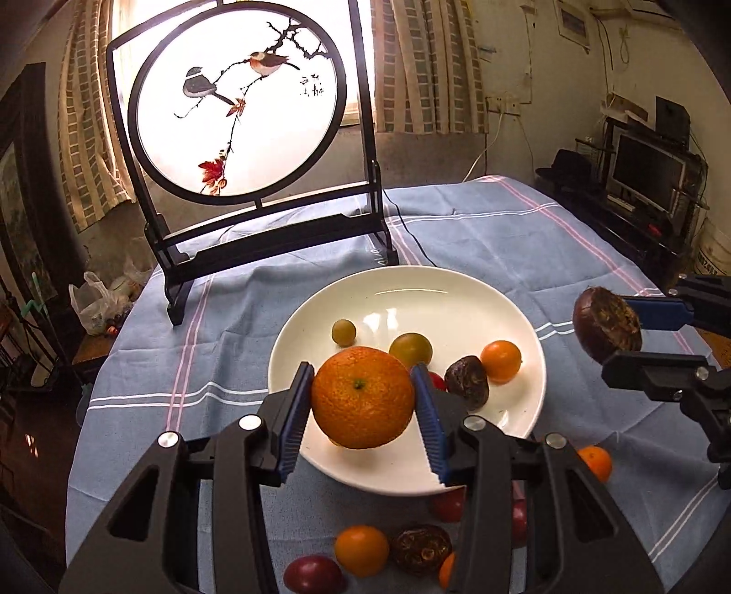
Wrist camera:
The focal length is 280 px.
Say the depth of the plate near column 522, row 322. 9.9 in
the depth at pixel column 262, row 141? 12.3 in
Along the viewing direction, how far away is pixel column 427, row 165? 40.9 in
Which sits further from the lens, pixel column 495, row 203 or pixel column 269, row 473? pixel column 495, row 203
